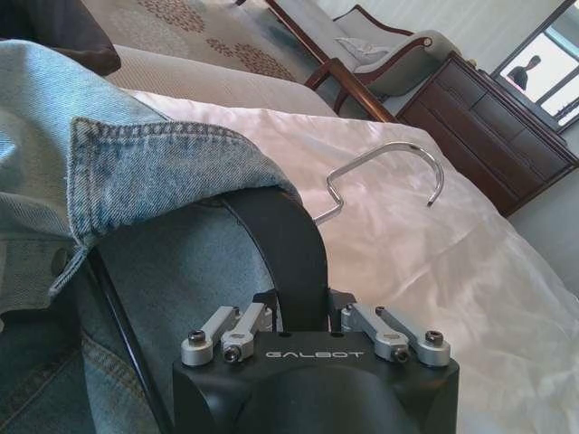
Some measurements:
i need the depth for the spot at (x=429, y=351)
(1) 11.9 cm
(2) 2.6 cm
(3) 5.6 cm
1
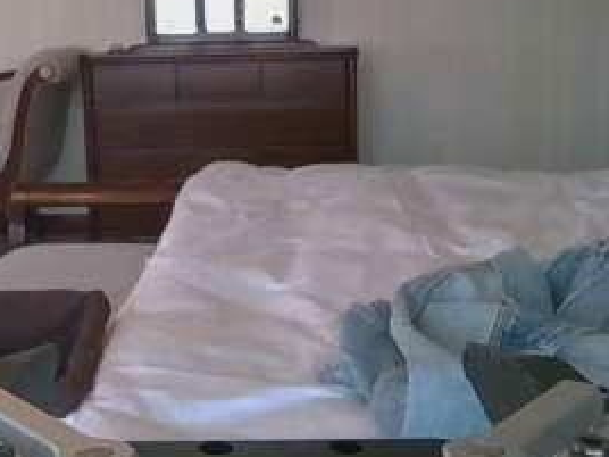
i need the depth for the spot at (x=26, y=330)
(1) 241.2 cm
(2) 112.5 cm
2
